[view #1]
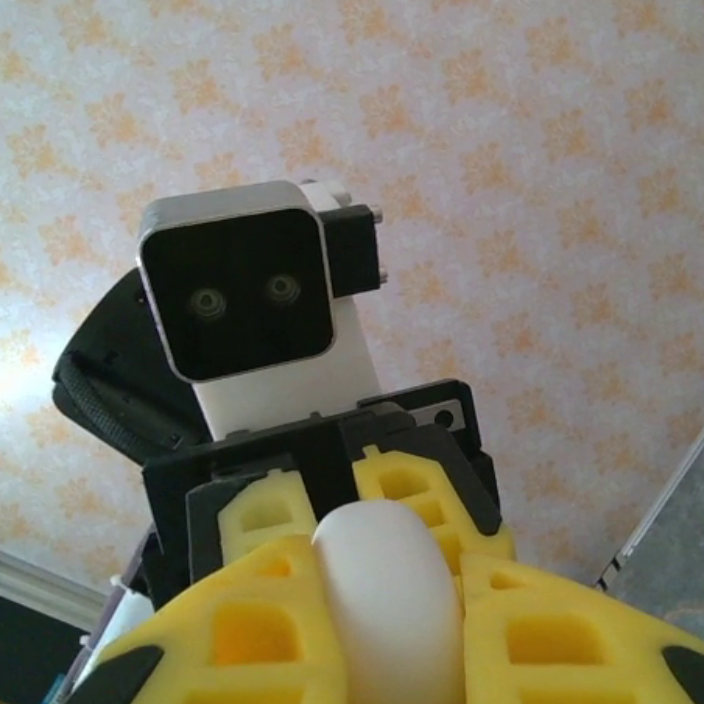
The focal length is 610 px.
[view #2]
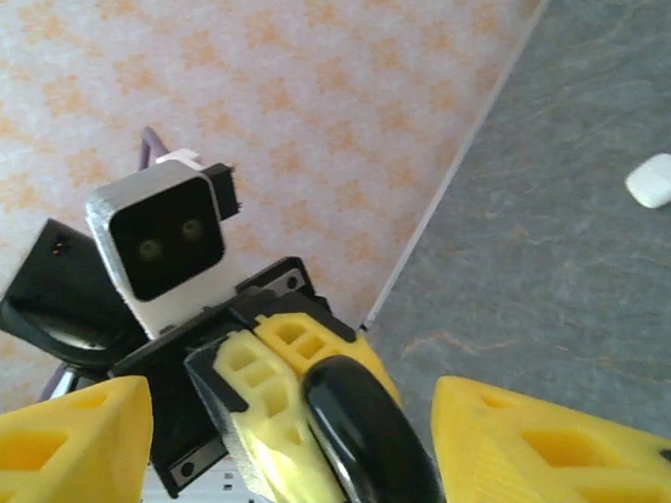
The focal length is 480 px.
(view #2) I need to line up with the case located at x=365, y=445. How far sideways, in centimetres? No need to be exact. 2cm right
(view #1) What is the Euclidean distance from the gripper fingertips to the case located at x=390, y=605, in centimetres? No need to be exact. approximately 2cm
